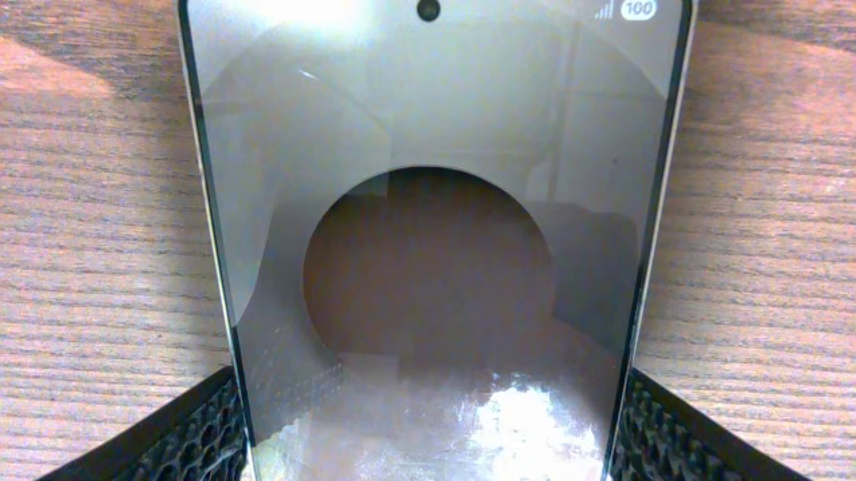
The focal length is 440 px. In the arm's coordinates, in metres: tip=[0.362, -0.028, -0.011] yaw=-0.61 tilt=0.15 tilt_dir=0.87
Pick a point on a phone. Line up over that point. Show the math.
Phone: pixel (435, 134)
Spot straight below the gripper: (426, 394)
Error right in the picture ≈ 0.001 m
Error up in the picture ≈ 0.057 m
Picture right, in the arm's axes = (cos(yaw), sin(yaw)) = (cos(-0.61), sin(-0.61)) = (0.820, -0.573)
Picture up, in the arm's axes = (-sin(yaw), cos(yaw)) = (0.573, 0.820)
Move = error right × picture right + error up × picture up = 0.001 × (0.820, -0.573) + 0.057 × (0.573, 0.820) = (0.033, 0.046) m
New position = tip + move = (0.362, -0.028) + (0.033, 0.046) = (0.395, 0.018) m
Distance to move = √(0.033² + 0.046²) = 0.057 m
Lined up already (within 0.02 m)? 0.057 ≥ 0.02, so no
